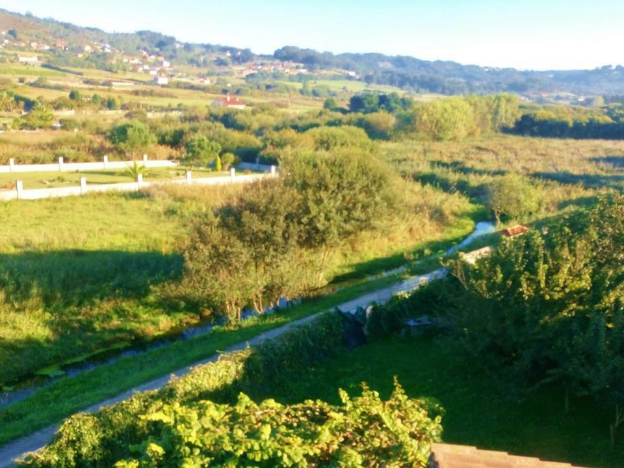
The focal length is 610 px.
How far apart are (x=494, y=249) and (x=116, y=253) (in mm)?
14067

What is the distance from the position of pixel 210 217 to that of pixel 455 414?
31.2ft

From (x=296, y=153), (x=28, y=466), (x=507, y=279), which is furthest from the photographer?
(x=296, y=153)

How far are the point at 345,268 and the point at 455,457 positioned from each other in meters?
17.2

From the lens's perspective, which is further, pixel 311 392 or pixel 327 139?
pixel 327 139

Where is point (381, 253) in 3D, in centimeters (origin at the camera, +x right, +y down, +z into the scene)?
(288, 79, 2508)

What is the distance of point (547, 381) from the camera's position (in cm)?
936

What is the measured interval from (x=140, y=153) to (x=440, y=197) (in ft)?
80.2

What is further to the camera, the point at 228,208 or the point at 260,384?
the point at 228,208

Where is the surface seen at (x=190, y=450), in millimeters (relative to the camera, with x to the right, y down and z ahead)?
(-1116, 1990, 5687)

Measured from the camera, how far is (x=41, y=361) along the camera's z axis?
586 inches

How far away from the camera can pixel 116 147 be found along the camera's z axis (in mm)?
48395

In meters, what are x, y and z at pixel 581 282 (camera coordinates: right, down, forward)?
(4.24, 0.76, 9.45)

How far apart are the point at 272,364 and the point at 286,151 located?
2240 cm

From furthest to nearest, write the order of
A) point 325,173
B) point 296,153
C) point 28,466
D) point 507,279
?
point 296,153 > point 325,173 > point 507,279 > point 28,466

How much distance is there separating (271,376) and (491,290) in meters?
4.60

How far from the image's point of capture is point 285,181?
20.2 meters

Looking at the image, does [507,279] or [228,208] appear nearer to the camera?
[507,279]

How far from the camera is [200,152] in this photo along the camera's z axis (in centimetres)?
4460

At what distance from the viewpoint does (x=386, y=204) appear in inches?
839

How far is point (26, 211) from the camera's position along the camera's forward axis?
26578 millimetres

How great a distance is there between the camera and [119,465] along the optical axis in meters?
5.72

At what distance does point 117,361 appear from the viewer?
15.0 metres
